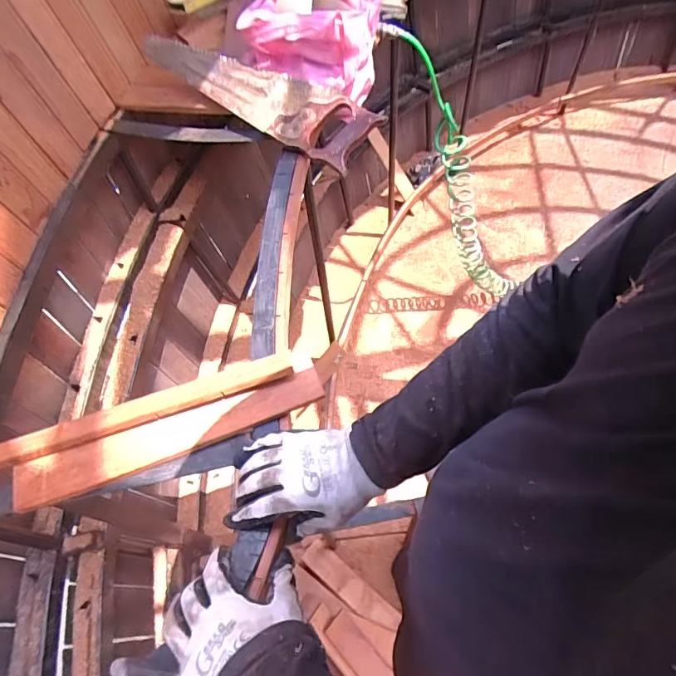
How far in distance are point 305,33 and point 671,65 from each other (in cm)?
223.7

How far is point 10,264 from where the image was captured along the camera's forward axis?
0.65 m

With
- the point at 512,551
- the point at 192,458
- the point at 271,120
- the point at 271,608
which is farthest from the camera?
the point at 271,120

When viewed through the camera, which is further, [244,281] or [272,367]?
[244,281]

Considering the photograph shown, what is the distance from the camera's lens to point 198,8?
914mm

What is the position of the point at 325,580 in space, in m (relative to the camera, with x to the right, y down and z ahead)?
(-0.028, 0.573, 1.109)

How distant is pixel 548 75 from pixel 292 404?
2.31m

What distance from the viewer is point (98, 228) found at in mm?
895

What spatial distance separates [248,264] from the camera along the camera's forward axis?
1.32 m

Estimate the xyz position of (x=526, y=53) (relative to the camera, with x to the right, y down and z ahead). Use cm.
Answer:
(83.1, -125.1, 206.1)

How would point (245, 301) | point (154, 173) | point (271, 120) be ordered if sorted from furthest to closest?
point (245, 301) → point (154, 173) → point (271, 120)

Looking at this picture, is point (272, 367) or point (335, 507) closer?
point (335, 507)

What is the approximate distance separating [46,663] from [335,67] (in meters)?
0.93

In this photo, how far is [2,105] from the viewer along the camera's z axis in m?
0.66

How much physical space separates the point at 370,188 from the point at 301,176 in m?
1.17

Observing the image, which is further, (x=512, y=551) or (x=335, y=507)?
(x=335, y=507)

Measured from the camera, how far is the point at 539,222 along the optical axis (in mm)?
1741

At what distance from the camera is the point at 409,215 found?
69.01 inches

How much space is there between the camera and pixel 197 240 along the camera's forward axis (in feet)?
3.61

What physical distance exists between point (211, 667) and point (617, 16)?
276.2 cm

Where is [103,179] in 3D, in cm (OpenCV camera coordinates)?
(-45.0, -30.3, 89.9)

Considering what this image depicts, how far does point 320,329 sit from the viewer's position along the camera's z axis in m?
1.59

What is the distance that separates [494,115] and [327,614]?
82.98 inches
